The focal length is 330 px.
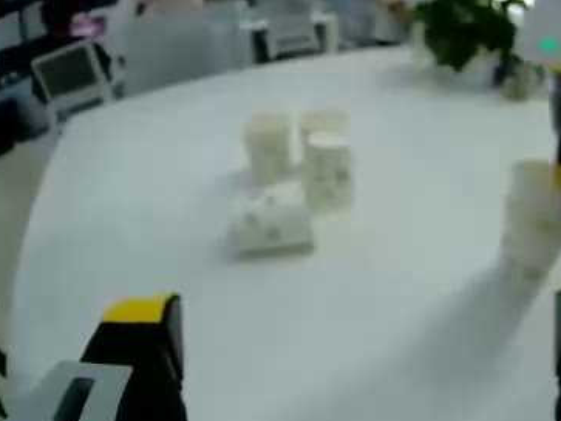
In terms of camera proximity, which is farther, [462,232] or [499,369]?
[462,232]

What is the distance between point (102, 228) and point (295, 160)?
1.023 ft

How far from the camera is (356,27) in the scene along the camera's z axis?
12.497ft

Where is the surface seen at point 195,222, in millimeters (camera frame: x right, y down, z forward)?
(-108, 17, 410)

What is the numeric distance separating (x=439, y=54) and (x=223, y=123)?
0.577m

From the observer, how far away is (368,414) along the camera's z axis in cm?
19.9

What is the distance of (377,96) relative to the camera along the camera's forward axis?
0.722 m

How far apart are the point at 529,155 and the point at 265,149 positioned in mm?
433

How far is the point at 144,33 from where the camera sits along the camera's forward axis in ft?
3.067

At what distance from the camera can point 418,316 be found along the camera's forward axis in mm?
258

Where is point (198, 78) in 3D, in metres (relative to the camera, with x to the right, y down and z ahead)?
(-0.303, -0.439, 1.060)

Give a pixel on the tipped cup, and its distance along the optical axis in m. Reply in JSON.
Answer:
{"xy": [271, 220], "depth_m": 0.318}

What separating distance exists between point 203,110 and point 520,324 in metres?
0.749

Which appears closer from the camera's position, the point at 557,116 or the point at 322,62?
the point at 557,116

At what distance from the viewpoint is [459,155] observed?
0.462 metres

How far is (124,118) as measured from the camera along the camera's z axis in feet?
2.624

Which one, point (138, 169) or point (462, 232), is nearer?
point (462, 232)

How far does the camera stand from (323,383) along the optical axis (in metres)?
0.227
